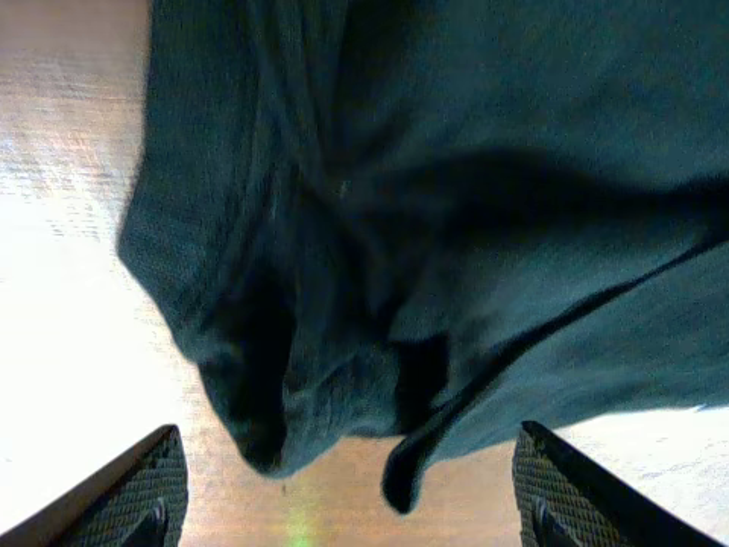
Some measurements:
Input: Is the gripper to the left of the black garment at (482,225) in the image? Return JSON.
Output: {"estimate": true}
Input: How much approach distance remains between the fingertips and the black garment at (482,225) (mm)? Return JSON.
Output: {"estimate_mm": 20}
